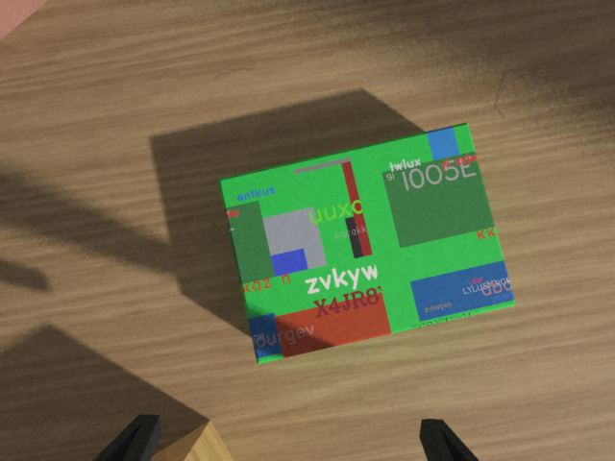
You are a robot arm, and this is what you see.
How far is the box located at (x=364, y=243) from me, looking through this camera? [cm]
about 11.6 cm
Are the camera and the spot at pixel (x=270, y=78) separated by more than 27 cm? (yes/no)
no
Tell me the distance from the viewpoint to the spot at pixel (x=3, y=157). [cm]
about 14.4 cm
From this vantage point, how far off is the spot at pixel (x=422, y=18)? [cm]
about 14.5 cm
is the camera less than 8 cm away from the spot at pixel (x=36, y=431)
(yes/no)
no
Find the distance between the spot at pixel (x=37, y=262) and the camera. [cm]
about 14.1 cm
